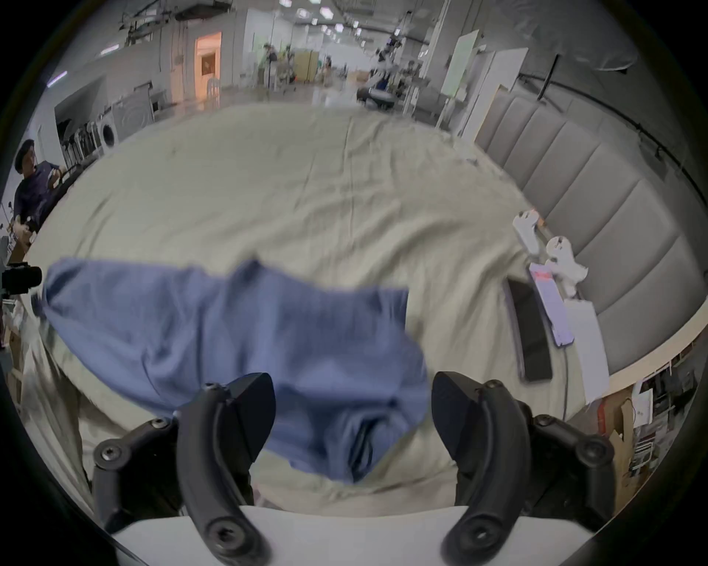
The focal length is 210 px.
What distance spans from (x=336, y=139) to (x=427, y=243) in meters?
0.374

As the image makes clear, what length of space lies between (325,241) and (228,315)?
5.47 inches

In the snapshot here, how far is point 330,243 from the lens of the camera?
0.811 ft

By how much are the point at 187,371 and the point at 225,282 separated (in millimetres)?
108

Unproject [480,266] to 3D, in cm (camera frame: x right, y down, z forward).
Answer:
(19.0, -2.5, 27.8)

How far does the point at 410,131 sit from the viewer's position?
632 mm

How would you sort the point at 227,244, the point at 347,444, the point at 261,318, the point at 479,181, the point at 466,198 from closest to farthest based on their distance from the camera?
the point at 347,444 < the point at 261,318 < the point at 227,244 < the point at 466,198 < the point at 479,181

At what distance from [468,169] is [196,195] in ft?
2.238

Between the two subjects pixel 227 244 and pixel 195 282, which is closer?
pixel 195 282

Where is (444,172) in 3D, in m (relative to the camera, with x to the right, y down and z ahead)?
(0.225, -0.278, 0.446)

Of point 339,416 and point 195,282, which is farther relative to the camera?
point 195,282

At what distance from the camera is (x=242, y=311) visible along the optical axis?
0.580 feet

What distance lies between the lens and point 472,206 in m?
0.377

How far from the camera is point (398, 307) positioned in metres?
0.205

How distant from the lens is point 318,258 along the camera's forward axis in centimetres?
23.2

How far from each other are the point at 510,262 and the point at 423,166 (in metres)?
0.298

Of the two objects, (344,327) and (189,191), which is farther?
(189,191)

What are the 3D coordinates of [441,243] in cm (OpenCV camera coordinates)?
(12.8, -5.8, 28.7)

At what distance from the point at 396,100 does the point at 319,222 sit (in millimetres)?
4550

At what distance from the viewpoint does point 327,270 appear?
22.6 centimetres

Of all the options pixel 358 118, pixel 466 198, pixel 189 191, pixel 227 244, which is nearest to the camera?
pixel 227 244

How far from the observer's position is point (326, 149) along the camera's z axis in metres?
0.398

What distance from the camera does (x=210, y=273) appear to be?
0.639 ft
